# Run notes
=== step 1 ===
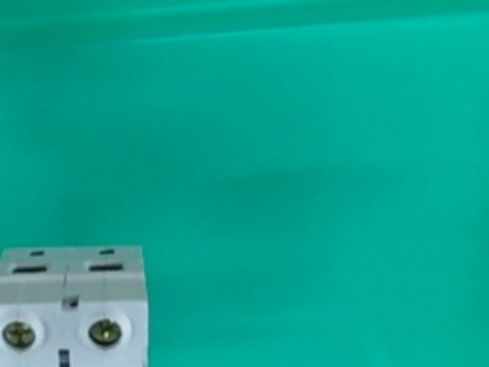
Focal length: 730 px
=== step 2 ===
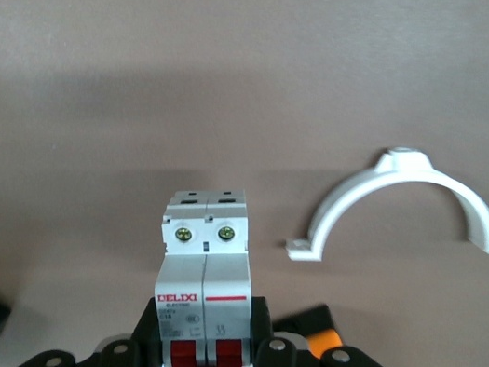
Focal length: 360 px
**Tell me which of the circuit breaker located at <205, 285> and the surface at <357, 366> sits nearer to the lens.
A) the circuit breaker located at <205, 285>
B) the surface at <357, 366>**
B) the surface at <357, 366>

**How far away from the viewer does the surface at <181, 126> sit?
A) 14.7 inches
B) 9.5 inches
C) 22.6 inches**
B) 9.5 inches

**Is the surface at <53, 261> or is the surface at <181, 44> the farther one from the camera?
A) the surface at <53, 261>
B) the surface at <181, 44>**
A) the surface at <53, 261>

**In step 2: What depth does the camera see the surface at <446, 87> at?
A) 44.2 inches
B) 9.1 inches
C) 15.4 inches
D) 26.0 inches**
B) 9.1 inches

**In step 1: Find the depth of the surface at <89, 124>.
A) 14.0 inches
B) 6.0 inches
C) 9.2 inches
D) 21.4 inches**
C) 9.2 inches

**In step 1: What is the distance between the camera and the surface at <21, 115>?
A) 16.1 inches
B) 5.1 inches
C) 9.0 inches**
C) 9.0 inches

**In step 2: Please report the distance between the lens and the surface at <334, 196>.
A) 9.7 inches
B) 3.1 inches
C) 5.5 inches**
A) 9.7 inches

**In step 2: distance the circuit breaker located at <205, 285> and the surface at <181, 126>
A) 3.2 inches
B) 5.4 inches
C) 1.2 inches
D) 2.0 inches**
B) 5.4 inches

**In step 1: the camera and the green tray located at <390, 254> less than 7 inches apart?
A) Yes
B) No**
B) No

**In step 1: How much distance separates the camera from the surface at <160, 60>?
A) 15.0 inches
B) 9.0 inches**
B) 9.0 inches

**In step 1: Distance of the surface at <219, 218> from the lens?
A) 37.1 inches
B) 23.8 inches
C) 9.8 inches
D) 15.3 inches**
C) 9.8 inches

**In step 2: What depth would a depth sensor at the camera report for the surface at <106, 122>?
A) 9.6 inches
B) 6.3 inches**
A) 9.6 inches

